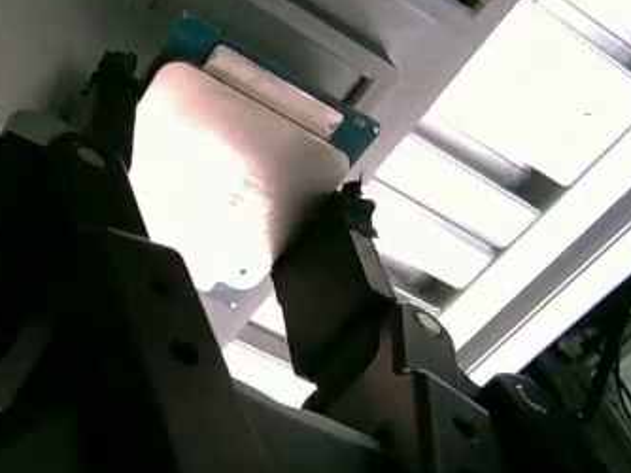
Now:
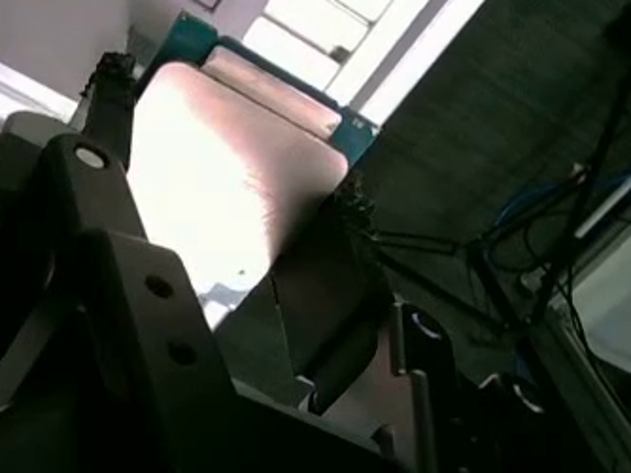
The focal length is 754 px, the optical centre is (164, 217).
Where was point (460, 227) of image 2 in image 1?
hidden
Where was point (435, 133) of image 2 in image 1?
hidden
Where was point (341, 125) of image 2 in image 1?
moved
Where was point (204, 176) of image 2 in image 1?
moved
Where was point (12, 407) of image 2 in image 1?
on the gripper
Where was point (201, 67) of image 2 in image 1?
moved
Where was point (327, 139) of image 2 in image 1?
moved
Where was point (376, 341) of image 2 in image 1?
on the gripper
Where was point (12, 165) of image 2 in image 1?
on the gripper
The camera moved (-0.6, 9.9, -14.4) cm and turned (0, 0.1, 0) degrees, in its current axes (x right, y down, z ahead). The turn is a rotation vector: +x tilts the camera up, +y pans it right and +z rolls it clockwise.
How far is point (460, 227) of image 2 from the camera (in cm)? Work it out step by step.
In image 1: hidden, so can't triangulate
Depth ≈ 141.9 cm
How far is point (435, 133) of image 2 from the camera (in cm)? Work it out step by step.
In image 1: hidden, so can't triangulate
Depth ≈ 131.1 cm
